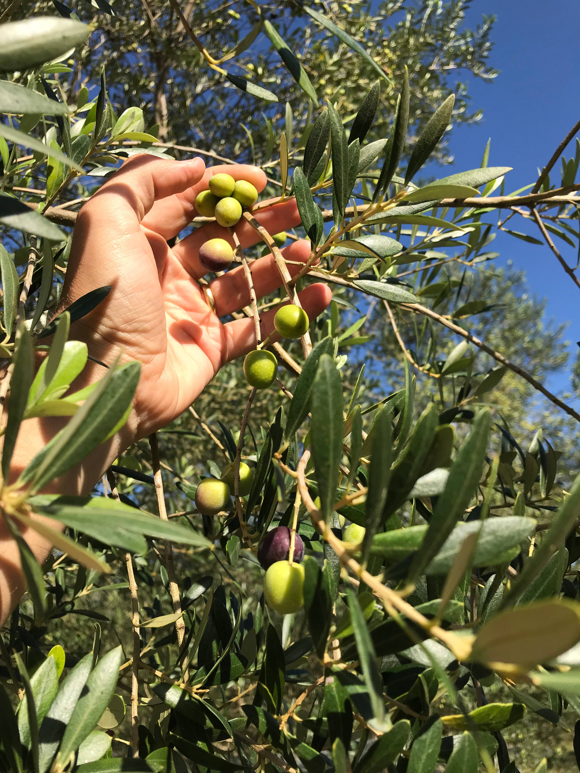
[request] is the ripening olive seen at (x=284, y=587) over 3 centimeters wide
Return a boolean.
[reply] False
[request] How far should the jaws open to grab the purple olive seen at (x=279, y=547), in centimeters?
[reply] About 2.0 centimeters across.
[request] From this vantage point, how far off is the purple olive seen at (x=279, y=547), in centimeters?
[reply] Close to 26.2 centimeters.
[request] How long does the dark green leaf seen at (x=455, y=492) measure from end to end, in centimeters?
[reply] That's around 5.3 centimeters.
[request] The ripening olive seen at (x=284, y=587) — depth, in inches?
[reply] Roughly 9.3 inches from the viewpoint.
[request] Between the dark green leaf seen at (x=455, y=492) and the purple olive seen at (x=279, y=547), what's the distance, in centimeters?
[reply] I'd say 10.1 centimeters.
